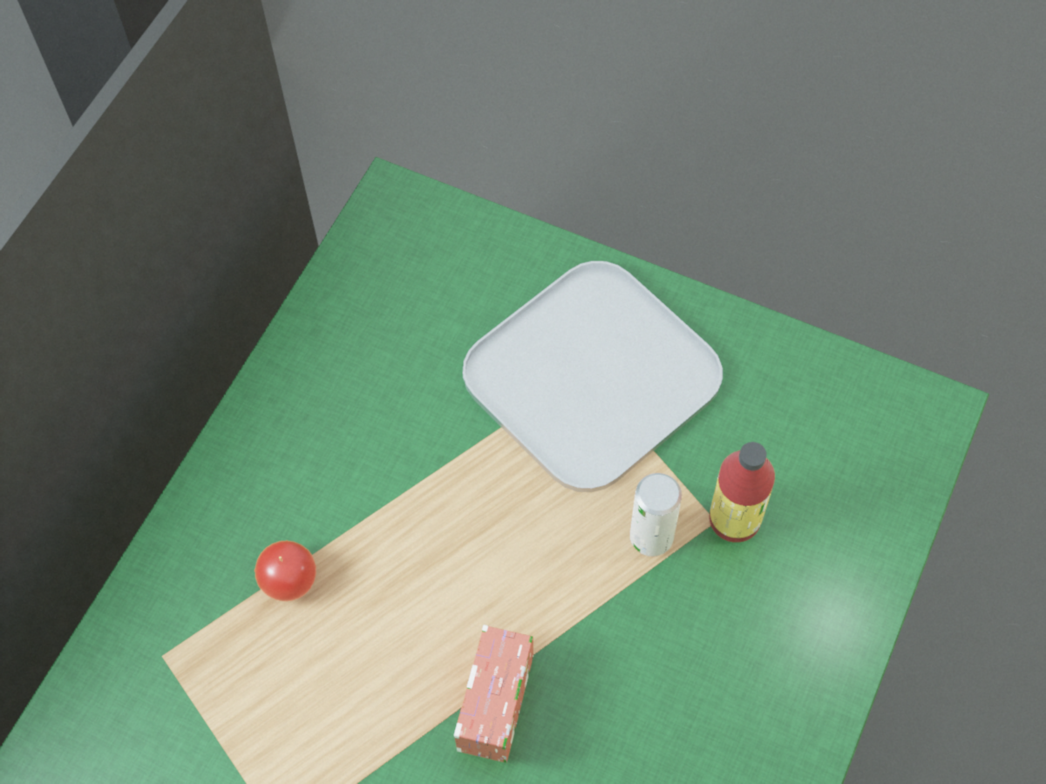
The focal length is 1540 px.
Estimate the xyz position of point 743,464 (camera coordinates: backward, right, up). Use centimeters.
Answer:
(-172.3, 24.8, -8.2)

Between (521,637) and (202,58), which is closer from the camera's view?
(521,637)

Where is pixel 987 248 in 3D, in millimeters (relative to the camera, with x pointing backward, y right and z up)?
(-3126, 945, 292)

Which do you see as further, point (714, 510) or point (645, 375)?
point (645, 375)

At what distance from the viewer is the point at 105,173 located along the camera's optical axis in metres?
1.784

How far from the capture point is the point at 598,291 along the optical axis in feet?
6.682

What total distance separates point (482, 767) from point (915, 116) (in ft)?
6.709

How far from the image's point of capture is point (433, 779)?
1.742m

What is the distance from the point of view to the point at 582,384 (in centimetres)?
197.1

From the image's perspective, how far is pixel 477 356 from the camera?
199.2 centimetres

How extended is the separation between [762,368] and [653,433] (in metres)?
0.174

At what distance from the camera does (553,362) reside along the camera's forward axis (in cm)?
198.7

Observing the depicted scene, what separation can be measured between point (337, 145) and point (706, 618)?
175.2cm

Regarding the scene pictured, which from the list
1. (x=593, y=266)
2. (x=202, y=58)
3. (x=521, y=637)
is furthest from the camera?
(x=593, y=266)

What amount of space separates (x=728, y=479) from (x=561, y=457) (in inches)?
9.83

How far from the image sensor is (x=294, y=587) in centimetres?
179.6

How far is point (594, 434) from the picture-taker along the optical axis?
1938 millimetres
